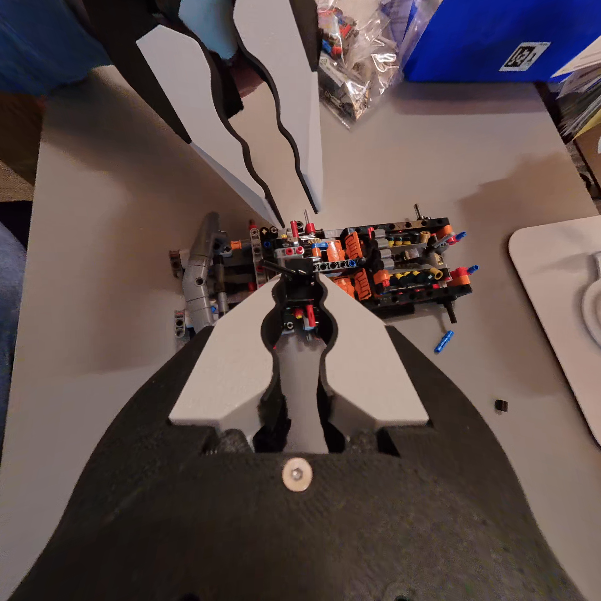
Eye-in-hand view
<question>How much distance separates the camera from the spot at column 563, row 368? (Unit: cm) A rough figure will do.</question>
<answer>about 23 cm</answer>
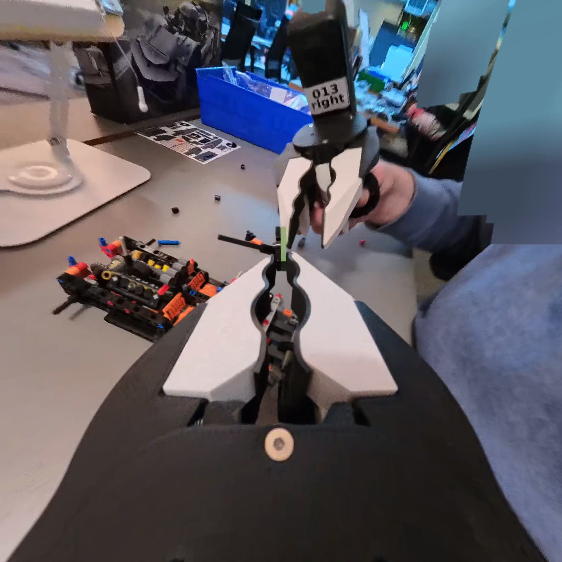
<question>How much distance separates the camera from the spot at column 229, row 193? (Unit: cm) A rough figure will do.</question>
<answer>about 41 cm</answer>
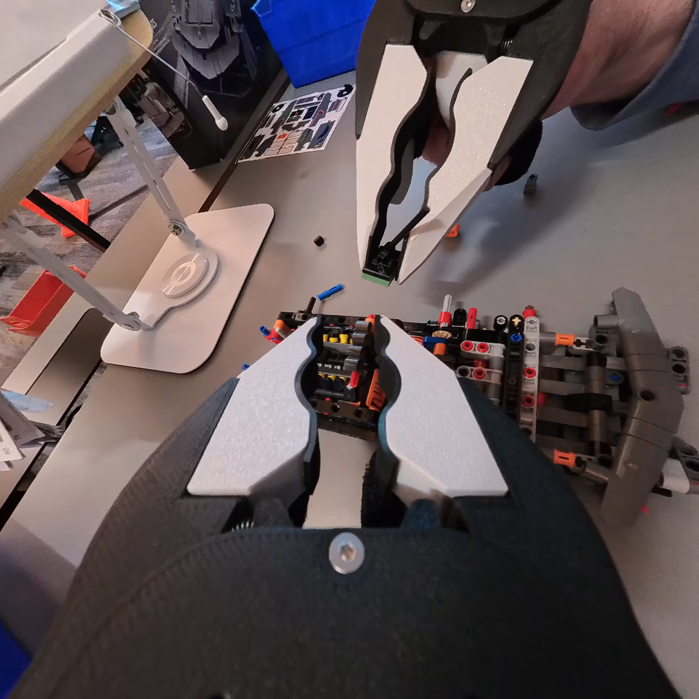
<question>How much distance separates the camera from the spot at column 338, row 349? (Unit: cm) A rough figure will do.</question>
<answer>about 18 cm</answer>
